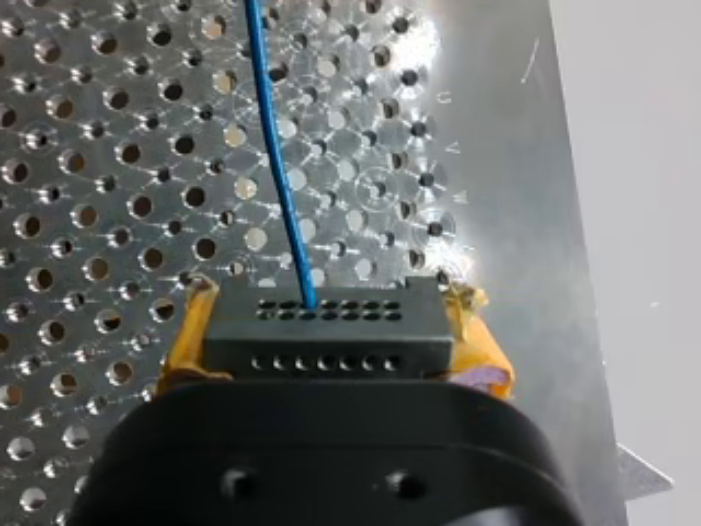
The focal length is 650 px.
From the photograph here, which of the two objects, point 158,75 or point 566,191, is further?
point 566,191

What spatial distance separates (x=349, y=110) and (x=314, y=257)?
5.8cm

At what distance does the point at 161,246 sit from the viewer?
243mm

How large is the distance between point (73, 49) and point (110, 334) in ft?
0.34

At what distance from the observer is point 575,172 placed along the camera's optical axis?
282 mm

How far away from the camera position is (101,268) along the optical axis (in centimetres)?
24.0

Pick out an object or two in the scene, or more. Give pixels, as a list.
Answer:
- black connector (325, 340)
- blue cable (274, 141)

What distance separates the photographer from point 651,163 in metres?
0.29

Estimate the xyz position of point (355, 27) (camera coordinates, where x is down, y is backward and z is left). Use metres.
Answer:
(-0.090, -0.251, -0.002)

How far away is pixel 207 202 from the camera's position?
24.5cm

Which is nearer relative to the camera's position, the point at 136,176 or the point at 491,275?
the point at 136,176

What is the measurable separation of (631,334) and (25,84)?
0.870 feet

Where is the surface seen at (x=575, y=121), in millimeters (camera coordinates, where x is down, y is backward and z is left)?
(-59, -281, -94)

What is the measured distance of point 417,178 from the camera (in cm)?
25.9

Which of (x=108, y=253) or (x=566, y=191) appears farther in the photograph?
(x=566, y=191)

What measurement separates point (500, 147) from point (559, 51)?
0.05 m

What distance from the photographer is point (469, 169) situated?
0.26 metres

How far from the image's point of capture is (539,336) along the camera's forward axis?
0.890ft
